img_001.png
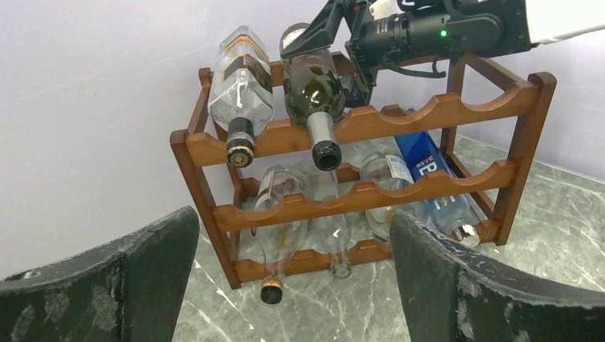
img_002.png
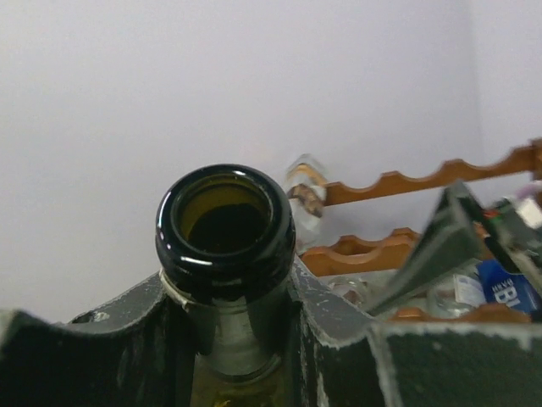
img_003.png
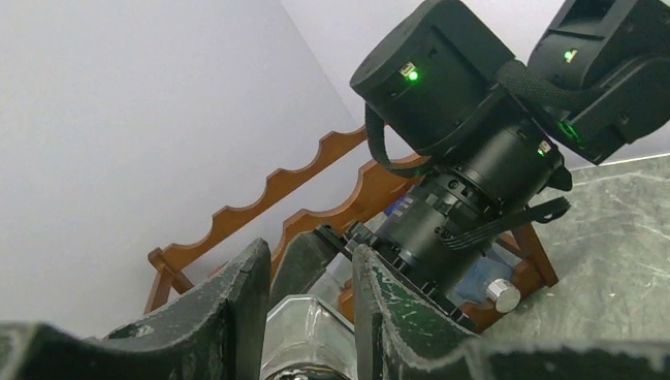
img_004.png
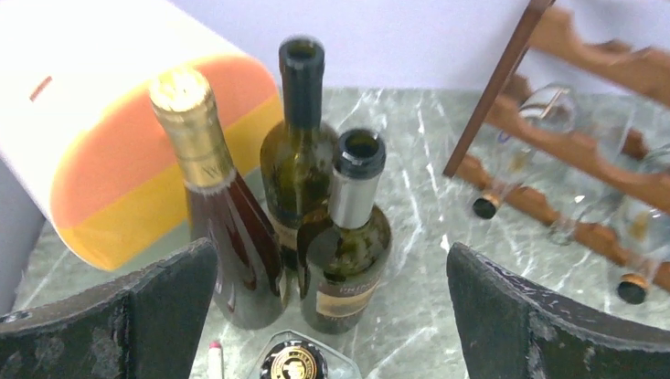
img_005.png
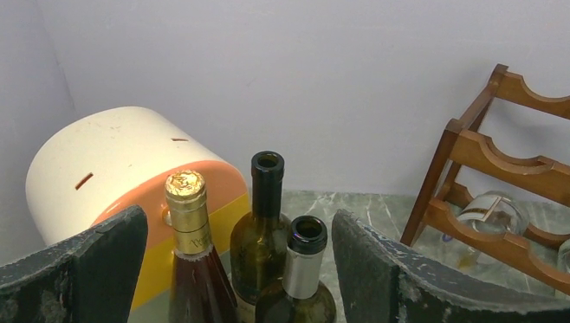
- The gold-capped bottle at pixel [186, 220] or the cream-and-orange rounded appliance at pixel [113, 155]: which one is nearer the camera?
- The gold-capped bottle
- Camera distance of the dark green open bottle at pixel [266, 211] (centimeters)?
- 35.1 centimetres
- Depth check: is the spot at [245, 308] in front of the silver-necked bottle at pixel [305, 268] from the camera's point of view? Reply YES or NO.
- NO
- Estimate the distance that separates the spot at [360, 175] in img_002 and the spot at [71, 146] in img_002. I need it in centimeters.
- 53.3 centimetres
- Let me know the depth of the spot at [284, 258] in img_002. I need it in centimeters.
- 8.2 centimetres
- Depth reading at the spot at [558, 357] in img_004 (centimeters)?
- 6.8 centimetres
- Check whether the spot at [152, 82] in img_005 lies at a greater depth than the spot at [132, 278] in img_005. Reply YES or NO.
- YES
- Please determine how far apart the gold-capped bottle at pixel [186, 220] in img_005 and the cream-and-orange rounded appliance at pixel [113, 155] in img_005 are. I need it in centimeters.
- 17.8 centimetres
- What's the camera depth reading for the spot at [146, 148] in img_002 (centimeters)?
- 61.1 centimetres
